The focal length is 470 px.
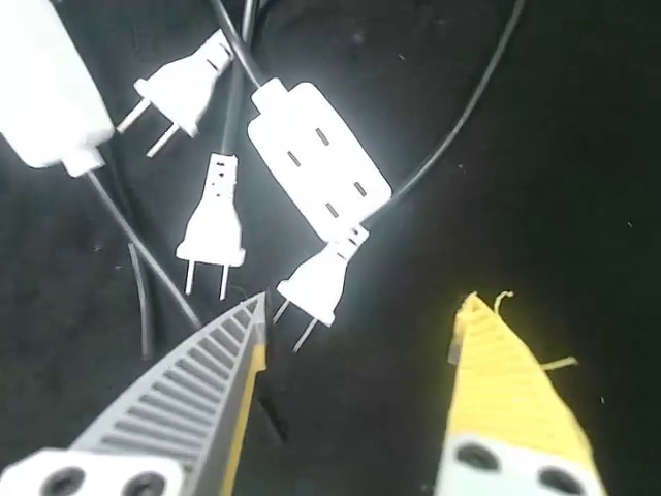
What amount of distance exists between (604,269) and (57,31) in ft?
0.69

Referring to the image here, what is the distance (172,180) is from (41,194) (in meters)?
0.05

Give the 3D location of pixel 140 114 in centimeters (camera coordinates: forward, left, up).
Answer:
(16.6, 6.2, 4.4)

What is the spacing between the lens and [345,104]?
16.8 cm

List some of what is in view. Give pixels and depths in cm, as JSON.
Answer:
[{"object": "white outlet block", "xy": [321, 171], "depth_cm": 15.1}]

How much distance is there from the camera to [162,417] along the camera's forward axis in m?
0.08

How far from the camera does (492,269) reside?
18.0cm

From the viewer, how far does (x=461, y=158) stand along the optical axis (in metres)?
0.17

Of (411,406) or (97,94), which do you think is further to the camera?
(411,406)

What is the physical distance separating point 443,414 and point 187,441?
0.14 metres

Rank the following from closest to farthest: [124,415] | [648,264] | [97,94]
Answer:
[124,415] → [97,94] → [648,264]

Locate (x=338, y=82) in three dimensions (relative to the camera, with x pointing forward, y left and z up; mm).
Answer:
(166, -7, 56)

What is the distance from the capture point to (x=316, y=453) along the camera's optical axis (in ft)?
0.64

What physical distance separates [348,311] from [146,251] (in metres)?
0.08

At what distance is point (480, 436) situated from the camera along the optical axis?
0.08 meters

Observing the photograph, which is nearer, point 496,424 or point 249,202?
point 496,424

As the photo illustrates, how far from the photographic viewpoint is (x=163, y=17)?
0.16 meters

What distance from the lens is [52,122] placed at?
0.15 meters
